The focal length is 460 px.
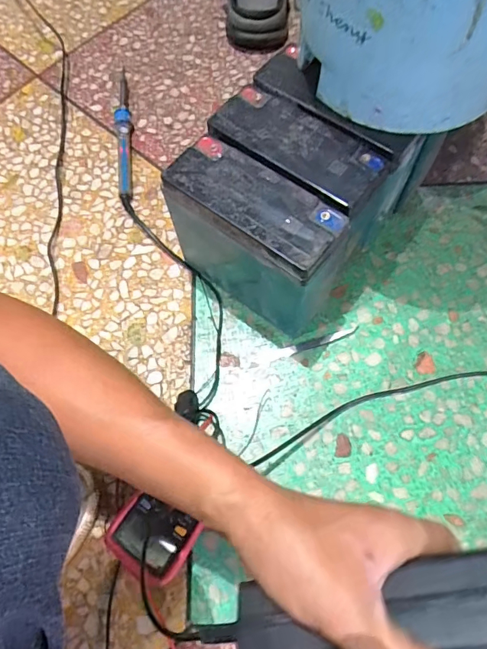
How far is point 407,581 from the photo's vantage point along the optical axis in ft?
0.766

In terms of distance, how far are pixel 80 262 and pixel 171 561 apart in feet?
1.243

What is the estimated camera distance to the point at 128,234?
61.6 centimetres

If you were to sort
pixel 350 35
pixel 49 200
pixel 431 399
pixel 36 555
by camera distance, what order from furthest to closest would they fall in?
pixel 49 200
pixel 431 399
pixel 350 35
pixel 36 555

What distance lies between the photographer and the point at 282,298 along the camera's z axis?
0.501m

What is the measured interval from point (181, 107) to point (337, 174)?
373mm

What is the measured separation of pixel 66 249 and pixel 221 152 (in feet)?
0.900

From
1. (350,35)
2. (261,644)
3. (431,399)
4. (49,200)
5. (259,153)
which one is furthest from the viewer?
(49,200)

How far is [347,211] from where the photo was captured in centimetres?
42.5

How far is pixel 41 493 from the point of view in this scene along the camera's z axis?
14.7 cm

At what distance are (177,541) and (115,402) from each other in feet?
0.741

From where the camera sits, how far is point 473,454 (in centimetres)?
49.2

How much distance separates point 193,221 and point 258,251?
0.331ft

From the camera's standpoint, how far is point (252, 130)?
0.453 metres

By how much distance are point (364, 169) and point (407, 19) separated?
0.122 metres

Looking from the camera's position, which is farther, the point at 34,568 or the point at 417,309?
the point at 417,309

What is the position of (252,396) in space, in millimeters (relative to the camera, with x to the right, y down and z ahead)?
(11, 82, 523)

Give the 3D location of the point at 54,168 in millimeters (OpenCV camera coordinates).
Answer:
(-274, -225, 658)

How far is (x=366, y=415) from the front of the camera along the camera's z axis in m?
0.510

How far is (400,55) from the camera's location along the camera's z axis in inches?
14.86

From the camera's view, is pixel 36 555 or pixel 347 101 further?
pixel 347 101

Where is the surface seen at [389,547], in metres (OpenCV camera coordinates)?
(0.075, 0.115, 0.235)

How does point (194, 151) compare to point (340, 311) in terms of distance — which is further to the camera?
point (340, 311)
